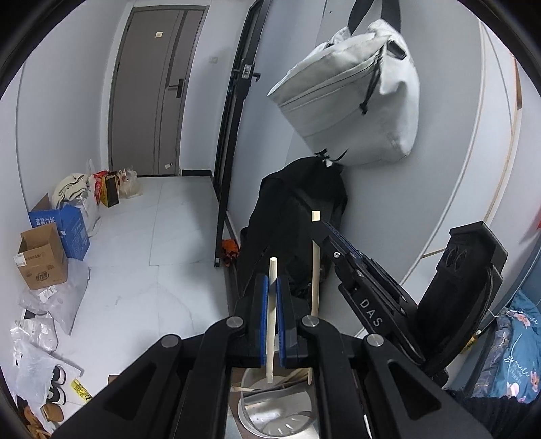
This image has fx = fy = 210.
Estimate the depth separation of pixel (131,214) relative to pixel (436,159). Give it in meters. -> Around 1.050 m.
